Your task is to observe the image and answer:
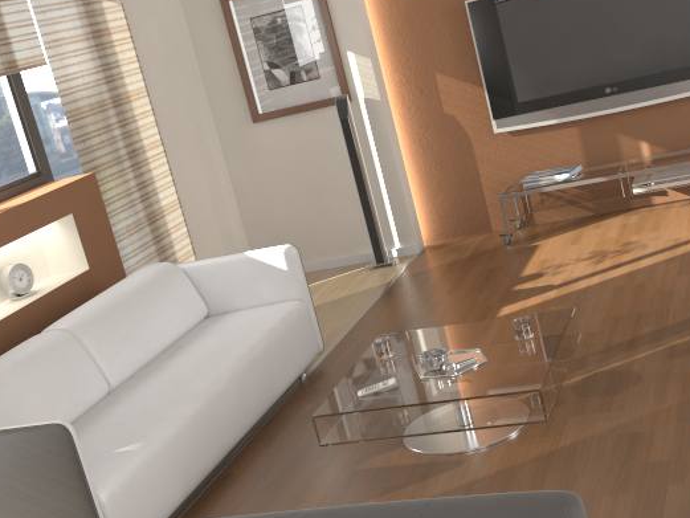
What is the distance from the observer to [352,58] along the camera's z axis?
25.5 feet

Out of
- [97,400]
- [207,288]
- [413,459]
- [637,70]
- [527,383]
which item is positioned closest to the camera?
[527,383]

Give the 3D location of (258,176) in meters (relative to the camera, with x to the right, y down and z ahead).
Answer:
(-0.60, -0.57, 8.24)

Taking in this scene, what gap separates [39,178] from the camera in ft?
21.6

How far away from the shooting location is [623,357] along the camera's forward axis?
5118 millimetres

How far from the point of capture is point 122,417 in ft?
15.8

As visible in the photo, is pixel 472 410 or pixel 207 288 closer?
pixel 472 410

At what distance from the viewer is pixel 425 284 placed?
23.5ft

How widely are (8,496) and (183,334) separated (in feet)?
6.17

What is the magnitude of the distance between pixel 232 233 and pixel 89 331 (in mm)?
2988

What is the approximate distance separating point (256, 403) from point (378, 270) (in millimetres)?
2664

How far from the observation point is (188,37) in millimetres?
8079

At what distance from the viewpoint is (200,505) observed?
471 cm

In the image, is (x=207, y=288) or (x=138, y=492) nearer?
(x=138, y=492)

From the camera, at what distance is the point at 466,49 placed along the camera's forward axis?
7.78m

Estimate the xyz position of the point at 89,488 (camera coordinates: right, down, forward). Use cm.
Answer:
(-88, 79, 403)

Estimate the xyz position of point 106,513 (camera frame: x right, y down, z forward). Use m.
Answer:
(-0.84, 0.89, 4.11)

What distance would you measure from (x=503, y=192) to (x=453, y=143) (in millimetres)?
643

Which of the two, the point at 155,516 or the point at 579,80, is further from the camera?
the point at 579,80

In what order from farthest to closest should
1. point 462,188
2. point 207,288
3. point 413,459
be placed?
point 462,188
point 207,288
point 413,459

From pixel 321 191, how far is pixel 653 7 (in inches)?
97.9

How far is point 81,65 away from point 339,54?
1.81 m

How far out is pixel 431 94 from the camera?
794 cm
